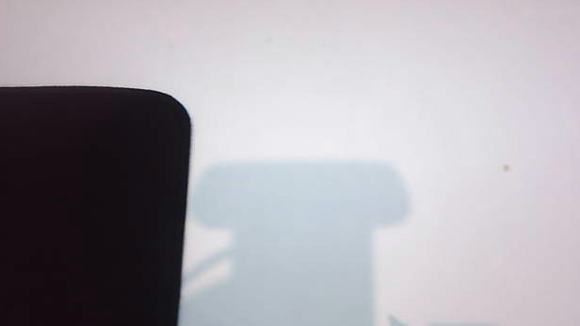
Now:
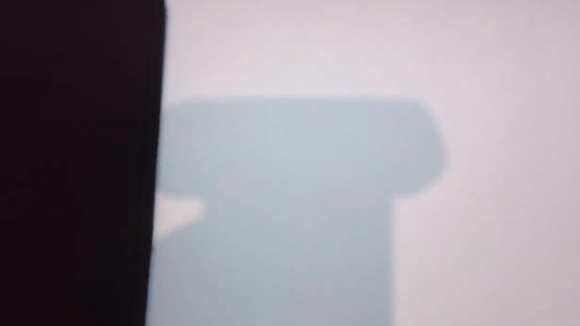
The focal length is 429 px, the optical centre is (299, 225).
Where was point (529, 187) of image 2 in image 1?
[455, 244]
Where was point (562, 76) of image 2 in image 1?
[476, 164]
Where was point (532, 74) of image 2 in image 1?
[454, 163]
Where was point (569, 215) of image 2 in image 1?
[485, 265]
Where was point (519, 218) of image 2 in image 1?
[448, 267]
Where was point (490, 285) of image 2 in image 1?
[429, 317]
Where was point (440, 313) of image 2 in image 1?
out of view
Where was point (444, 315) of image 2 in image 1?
out of view
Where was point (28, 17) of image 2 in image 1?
[93, 124]
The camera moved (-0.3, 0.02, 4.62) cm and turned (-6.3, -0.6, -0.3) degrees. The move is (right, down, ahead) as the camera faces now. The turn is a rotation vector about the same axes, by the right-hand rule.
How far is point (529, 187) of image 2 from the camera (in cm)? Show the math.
Same point in image 1: (455, 244)
Lens distortion: small
Without the rotation = (455, 244) rotated by (6.3, 0.6, 0.3) degrees = (460, 198)
Parallax in x = 460 - 529 = -69 px
Pixels from centre = 460 - 299 = 161 px
Depth = (focal length × move right - pixels from centre × move ahead) / parallax = (429 × (-0.3) - 161 × 4.62) / (-69) = (-128.7 - 743.82) / (-69) = -872.52 / (-69) = 12.6 cm
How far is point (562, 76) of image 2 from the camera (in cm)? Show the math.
Same point in image 1: (476, 164)
Lens distortion: small
Without the rotation = (476, 164) rotated by (6.3, 0.6, 0.3) degrees = (486, 115)
Parallax in x = 486 - 562 = -76 px
Pixels from centre = 486 - 299 = 187 px
Depth = (focal length × move right - pixels from centre × move ahead) / parallax = (429 × (-0.3) - 187 × 4.62) / (-76) = (-128.7 - 863.94) / (-76) = -992.64 / (-76) = 13.1 cm
